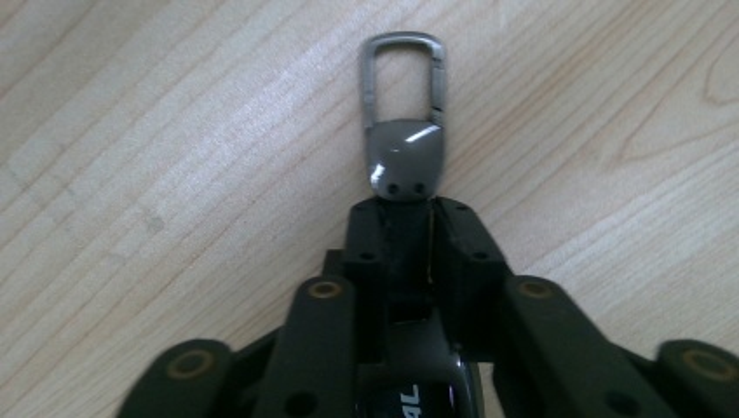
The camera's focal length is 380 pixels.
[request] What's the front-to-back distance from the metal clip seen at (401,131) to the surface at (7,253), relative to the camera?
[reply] 2.5 centimeters
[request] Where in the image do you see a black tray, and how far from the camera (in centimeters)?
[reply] No black tray visible
